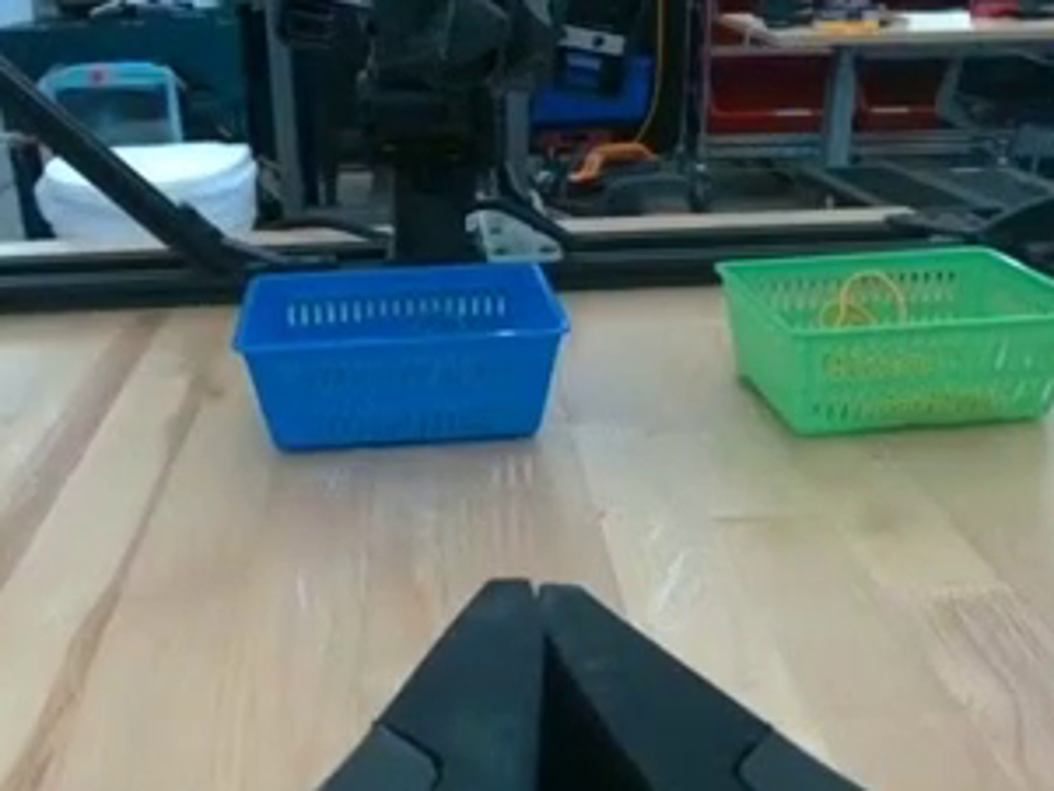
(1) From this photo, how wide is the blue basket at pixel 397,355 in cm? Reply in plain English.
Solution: 14.0 cm or so.
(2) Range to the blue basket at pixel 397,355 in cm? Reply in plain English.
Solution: It's 51.9 cm away.
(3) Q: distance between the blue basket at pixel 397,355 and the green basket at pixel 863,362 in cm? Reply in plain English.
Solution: About 20.8 cm.
